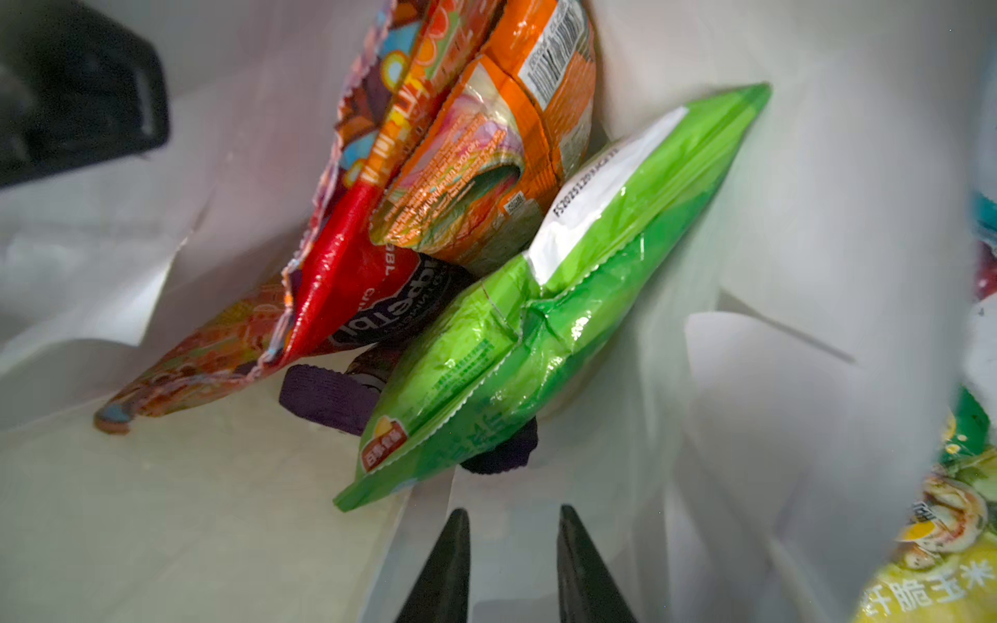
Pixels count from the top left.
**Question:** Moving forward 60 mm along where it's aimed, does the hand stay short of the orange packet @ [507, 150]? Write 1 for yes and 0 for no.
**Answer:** 1

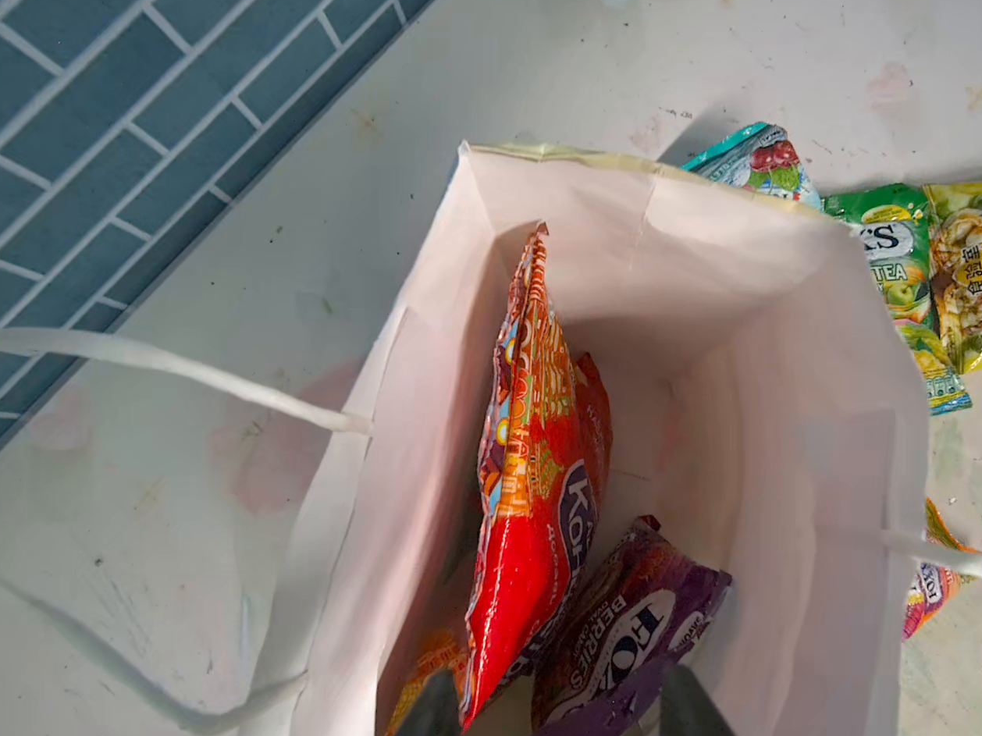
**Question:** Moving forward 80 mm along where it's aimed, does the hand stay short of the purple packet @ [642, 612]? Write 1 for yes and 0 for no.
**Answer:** 1

